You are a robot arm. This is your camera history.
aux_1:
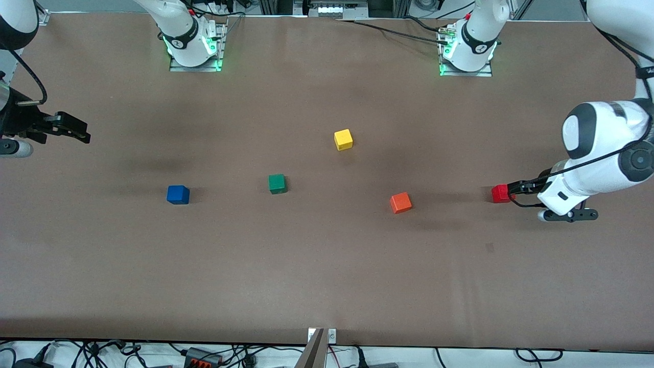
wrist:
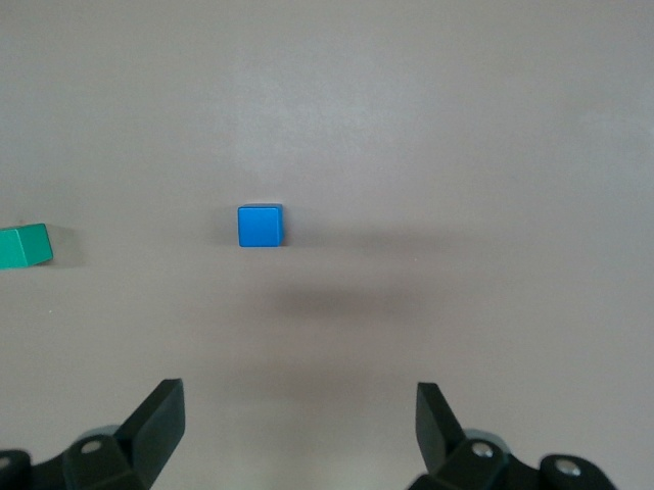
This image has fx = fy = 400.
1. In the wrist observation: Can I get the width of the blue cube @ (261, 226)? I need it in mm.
55mm
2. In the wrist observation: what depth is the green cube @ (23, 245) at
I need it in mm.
493mm
